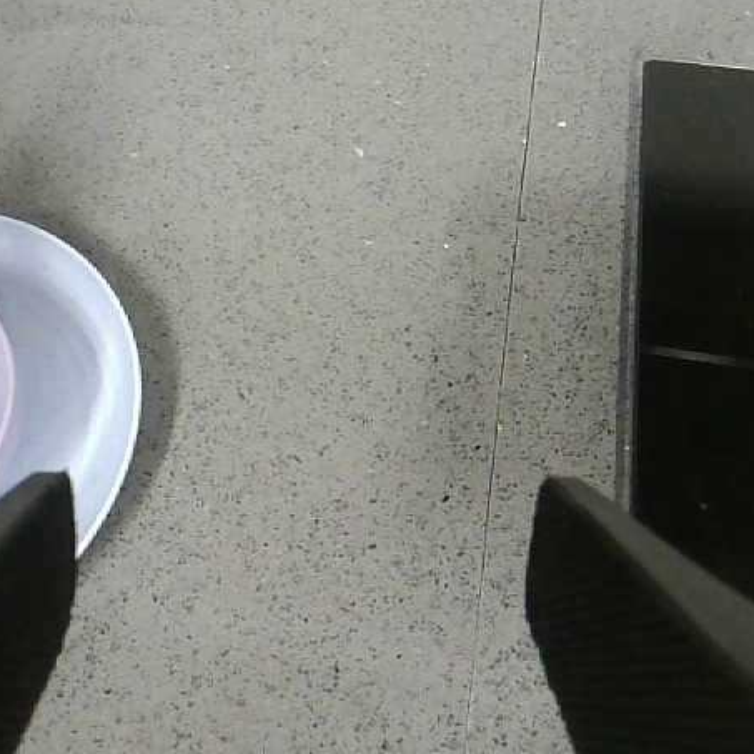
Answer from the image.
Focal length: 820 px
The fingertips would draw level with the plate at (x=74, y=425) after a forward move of twenty-four centimetres.
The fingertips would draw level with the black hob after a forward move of twenty-one centimetres.
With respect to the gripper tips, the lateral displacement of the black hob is nineteen centimetres to the right.
